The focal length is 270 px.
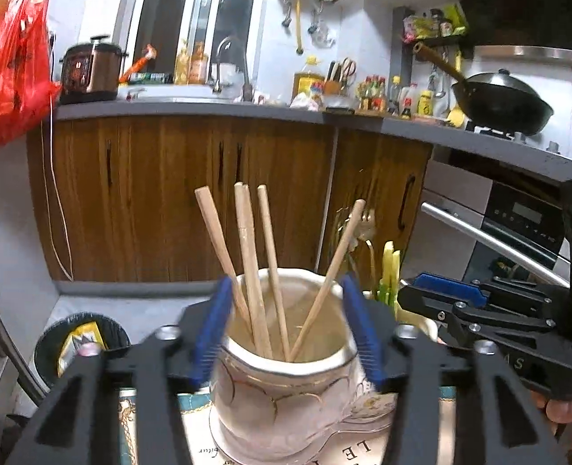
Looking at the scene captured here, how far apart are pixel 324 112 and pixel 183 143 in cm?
51.9

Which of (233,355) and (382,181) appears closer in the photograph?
(233,355)

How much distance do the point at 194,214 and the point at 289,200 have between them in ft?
1.21

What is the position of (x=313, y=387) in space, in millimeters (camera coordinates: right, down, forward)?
(13, 74, 116)

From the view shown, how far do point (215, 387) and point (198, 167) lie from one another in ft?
2.85

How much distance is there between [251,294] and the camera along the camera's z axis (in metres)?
0.15

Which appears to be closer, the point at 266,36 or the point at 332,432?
the point at 332,432

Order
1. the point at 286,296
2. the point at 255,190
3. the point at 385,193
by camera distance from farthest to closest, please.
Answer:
the point at 255,190
the point at 385,193
the point at 286,296

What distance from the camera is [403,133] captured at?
0.64m

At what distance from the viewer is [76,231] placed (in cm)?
82.8

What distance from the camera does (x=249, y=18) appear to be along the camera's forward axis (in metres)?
1.29

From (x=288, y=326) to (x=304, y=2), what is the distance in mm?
1702

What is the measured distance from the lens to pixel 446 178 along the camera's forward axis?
554mm

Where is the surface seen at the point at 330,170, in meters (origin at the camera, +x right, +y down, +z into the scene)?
(0.179, -0.248, 1.076)

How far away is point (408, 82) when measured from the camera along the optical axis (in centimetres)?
123.7

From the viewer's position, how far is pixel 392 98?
118.0 centimetres

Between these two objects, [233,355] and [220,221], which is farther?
[220,221]

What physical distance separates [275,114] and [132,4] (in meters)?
1.25

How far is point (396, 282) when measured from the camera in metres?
0.21

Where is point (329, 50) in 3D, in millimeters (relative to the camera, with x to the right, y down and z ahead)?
(261, -1072, 1351)

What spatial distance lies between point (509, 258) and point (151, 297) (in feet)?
4.00

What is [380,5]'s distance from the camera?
107.9 cm

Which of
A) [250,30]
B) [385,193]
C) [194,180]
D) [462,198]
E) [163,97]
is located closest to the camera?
[462,198]
